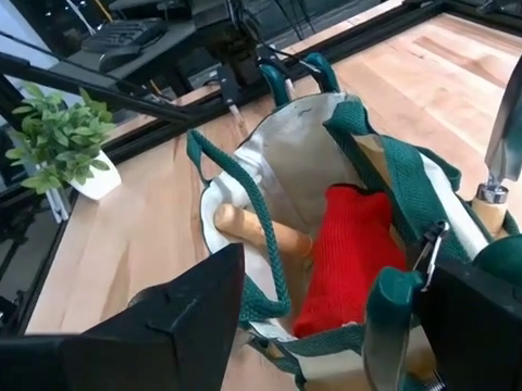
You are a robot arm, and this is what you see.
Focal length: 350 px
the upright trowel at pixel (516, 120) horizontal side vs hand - Right
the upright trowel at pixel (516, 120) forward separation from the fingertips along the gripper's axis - 7.3 cm
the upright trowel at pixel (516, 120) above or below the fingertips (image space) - Above
